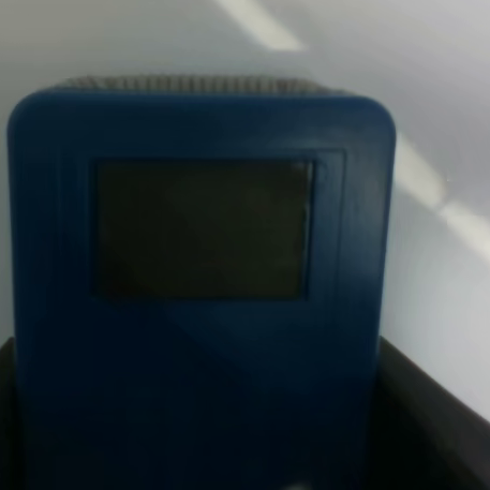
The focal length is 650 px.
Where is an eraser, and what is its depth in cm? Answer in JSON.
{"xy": [199, 297], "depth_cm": 10.2}
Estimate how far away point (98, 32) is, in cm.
13.9
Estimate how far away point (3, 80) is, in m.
0.14
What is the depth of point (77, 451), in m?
0.11
